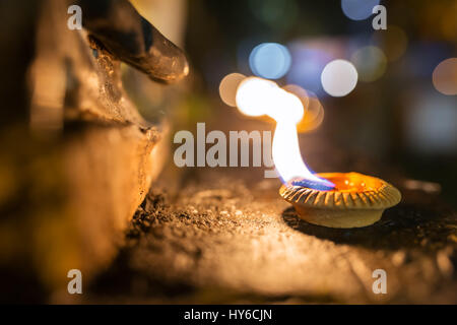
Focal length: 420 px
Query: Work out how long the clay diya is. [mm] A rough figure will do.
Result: 63
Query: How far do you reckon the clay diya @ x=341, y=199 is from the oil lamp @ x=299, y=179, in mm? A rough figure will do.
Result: 26
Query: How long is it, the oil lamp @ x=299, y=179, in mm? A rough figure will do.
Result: 103
